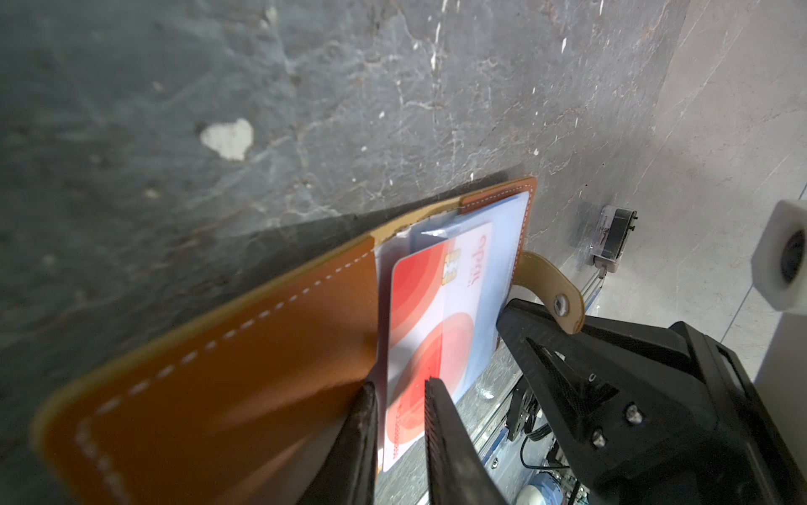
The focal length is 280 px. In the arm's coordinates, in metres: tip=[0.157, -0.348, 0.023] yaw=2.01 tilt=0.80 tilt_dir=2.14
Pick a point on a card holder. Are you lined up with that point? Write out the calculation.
Card holder: pixel (208, 418)
Spot straight below the gripper: (392, 395)
Offset right in the image: about -0.047 m
Offset up in the image: about 0.031 m (measured in the arm's xy plane; from this camera angle, the point appears below the landing spot)
Image right, in the arm's axes = (cos(yaw), sin(yaw)) = (cos(2.01), sin(2.01)) = (-0.425, 0.905)
Image up, in the arm's axes = (-sin(yaw), cos(yaw)) = (-0.905, -0.425)
Move = offset right * image right + offset up * image up = -0.047 * (-0.425, 0.905) + 0.031 * (-0.905, -0.425) = (-0.008, -0.056) m
Target = tip + move = (0.157, -0.348) + (-0.008, -0.056) = (0.149, -0.404) m
Distance to move = sqrt((-0.008)^2 + (-0.056)^2) = 0.057 m
Lined up (within 0.02 m)? 0.057 >= 0.02, so no
